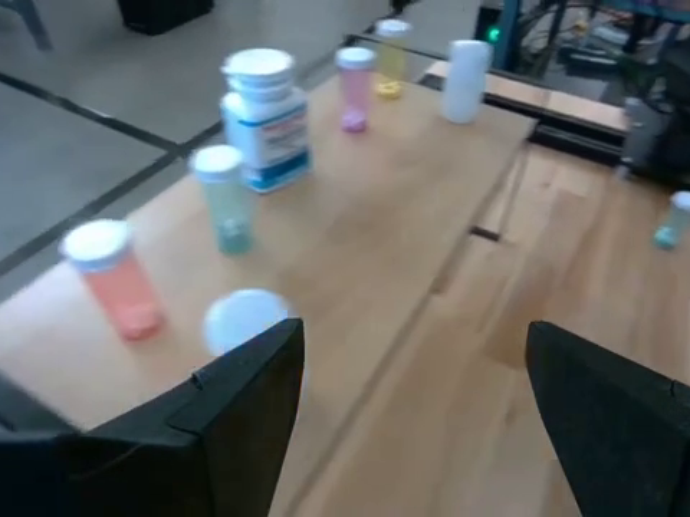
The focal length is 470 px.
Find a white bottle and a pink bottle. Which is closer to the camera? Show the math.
White bottle: pixel (470, 52), depth ≈ 35.9 cm
Pink bottle: pixel (97, 249), depth ≈ 20.0 cm
Comparison: 20.0 < 35.9
Closer: pink bottle
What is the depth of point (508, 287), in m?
0.47
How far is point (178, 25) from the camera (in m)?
3.04
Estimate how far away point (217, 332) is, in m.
0.17
